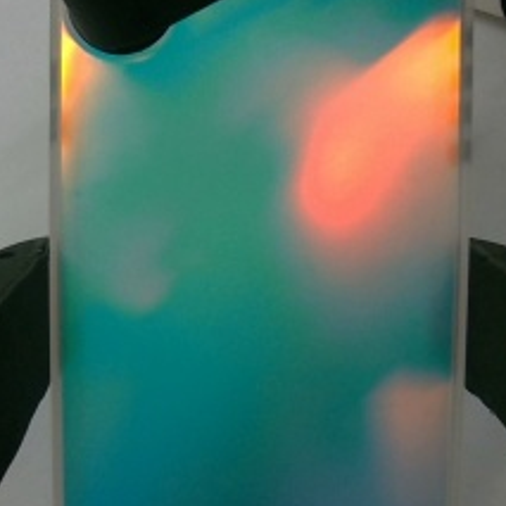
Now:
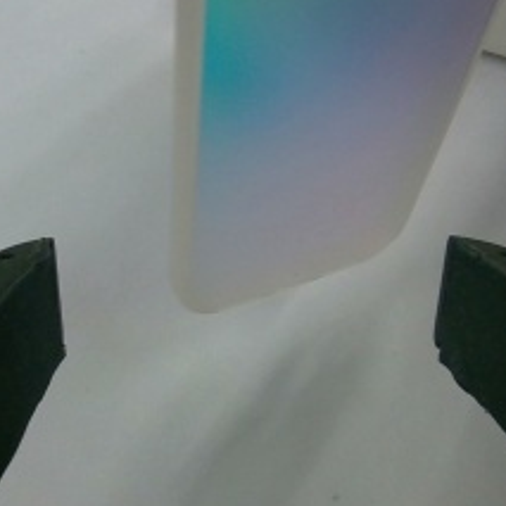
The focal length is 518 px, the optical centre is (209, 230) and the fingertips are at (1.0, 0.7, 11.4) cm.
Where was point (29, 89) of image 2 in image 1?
[29, 55]
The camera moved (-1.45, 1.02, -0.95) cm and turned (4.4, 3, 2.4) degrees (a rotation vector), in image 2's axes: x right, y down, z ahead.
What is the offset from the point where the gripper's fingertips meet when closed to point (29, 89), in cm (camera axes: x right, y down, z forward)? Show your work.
Same point in image 1: (29, 55)
Lens distortion: small
Without the rotation = (29, 55) rotated by (-4.4, -3, -2.4) degrees = (-4, 103)
Disparity in x = -4 - 29 = -33 px
Pixels from centre = -4 - 209 = -213 px
Depth = (focal length * move right - pixels from centre * move ahead) / disparity = (518 * (-1.45) - (-213) * (-0.95)) / (-33) = (-751.1 - 202.35) / (-33) = -953.45 / (-33) = 28.9 cm
Right of the camera = (x - centre x) * depth / focal length = (29 - 209) * 28.9 / 518 = -10.0 cm
Down from the camera = (y - centre y) * depth / focal length = (89 - 230) * 28.9 / 518 = -7.9 cm
Offset = (right, down, depth) - fingertips = (-10.0, -7.9, 28.9) - (1.0, 0.7, 11.4) = (-11.0, -8.6, 17.5) cm
Would closing now pinch that exact spot? no
